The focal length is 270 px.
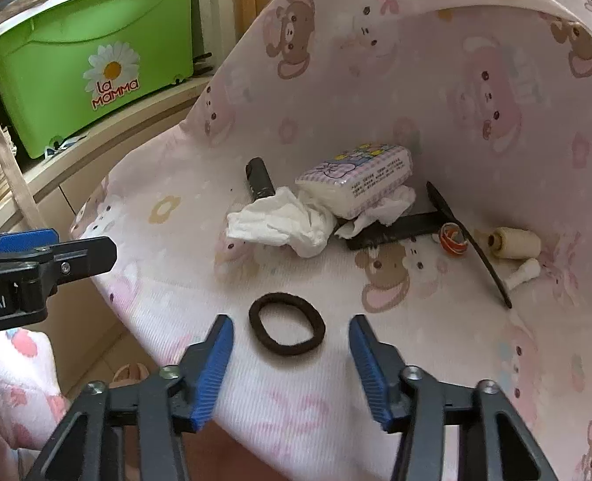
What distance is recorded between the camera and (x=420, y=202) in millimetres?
201

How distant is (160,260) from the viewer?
0.17 metres

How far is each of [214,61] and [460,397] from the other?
653 mm

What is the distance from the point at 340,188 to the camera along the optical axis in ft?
0.51

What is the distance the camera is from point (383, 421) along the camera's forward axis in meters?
0.07

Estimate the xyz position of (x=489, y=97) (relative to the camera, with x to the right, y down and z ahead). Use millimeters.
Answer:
(133, -100, 130)

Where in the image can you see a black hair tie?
[255, 317]

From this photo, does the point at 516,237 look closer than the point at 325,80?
Yes

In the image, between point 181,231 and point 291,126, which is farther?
point 291,126

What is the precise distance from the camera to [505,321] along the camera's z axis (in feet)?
0.43

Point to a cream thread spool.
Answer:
(511,243)

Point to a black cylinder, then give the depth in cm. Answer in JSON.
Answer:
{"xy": [258, 179], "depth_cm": 21.2}

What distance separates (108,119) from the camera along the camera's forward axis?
1.182 feet

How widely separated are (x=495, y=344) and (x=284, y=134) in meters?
0.24

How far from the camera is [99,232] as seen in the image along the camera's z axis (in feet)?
0.62

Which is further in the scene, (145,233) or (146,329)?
(145,233)

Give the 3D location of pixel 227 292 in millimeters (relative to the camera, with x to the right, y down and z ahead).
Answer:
(-40, 30, 152)

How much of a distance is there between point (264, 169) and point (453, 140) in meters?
0.15

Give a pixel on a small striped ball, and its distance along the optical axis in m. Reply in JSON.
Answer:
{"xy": [452, 238], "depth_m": 0.169}

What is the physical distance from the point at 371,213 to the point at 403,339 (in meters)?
0.08

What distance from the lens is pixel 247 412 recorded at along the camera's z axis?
0.10m

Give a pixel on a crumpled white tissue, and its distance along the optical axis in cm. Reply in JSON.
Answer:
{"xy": [278, 223], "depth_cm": 16.3}

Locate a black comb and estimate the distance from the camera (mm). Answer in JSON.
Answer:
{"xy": [397, 229], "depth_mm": 181}
